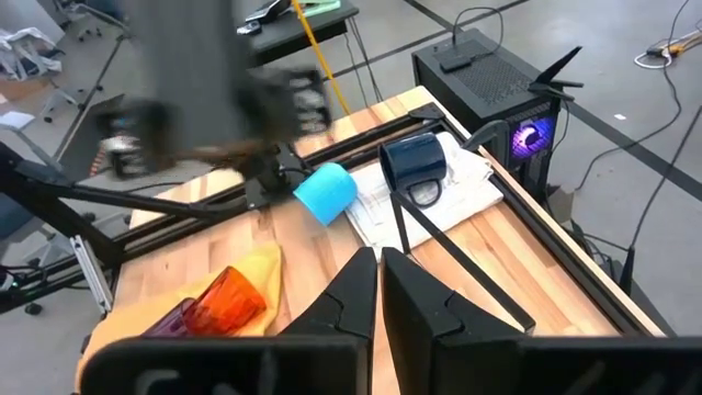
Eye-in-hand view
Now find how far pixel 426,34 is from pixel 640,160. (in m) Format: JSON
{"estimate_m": 1.82}
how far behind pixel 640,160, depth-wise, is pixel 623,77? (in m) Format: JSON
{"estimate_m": 0.38}
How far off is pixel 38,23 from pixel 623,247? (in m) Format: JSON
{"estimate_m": 6.03}
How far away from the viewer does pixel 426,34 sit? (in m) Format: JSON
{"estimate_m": 2.82}
